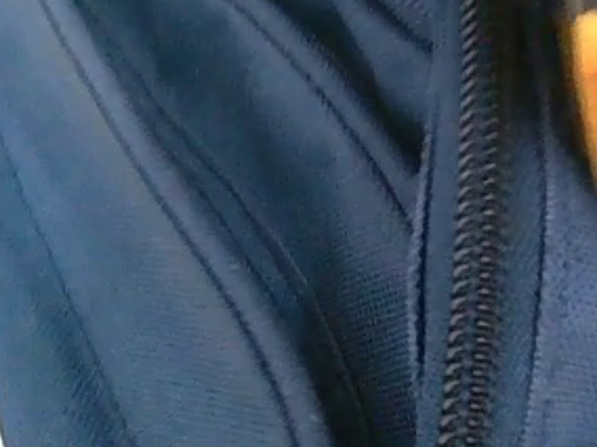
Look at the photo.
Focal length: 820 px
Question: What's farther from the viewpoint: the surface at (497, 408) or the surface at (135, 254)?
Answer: The surface at (135, 254)

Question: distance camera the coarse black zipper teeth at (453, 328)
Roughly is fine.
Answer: 3 inches

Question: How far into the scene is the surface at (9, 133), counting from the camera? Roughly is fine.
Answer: 6 inches

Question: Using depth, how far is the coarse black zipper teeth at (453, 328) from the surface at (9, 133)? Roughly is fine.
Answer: 4 inches

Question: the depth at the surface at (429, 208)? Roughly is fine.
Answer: 4 inches

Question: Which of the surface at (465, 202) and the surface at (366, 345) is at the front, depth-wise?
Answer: The surface at (465, 202)

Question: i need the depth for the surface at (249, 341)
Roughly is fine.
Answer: 5 inches

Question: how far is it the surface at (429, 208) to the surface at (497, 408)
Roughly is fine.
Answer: 1 inch

